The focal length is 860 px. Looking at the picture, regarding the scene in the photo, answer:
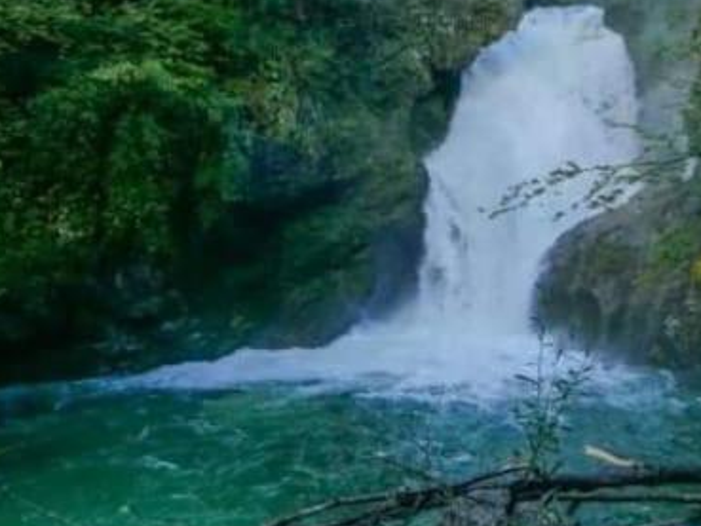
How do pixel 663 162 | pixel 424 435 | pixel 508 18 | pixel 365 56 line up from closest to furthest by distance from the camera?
pixel 663 162 → pixel 424 435 → pixel 365 56 → pixel 508 18

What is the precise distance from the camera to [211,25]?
39.8 ft

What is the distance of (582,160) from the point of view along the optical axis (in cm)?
1656

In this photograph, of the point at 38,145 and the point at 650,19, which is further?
the point at 650,19

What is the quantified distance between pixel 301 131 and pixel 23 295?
4190 millimetres

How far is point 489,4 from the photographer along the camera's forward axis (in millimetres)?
18108

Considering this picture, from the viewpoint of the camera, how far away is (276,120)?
492 inches

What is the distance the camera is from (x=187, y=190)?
12157mm

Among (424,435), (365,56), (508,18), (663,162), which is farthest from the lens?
(508,18)

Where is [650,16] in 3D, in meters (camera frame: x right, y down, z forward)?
(6.18, -5.08, 16.54)

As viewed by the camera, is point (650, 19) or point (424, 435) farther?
point (650, 19)

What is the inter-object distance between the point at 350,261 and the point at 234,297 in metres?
1.96

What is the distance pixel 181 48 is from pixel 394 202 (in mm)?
4518

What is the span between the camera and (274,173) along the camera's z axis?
42.1 feet

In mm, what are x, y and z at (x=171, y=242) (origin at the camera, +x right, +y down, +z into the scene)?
(-2331, -357, 12222)

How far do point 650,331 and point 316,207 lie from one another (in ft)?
17.9

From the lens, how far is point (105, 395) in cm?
1192

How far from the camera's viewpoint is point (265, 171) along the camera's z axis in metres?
12.7

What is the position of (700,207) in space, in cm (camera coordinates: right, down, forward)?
(444, -68, 1040)

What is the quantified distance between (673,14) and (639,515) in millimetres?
10015

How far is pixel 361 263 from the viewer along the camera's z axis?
1441cm

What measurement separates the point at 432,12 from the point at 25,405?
9857mm

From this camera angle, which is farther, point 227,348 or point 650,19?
point 650,19
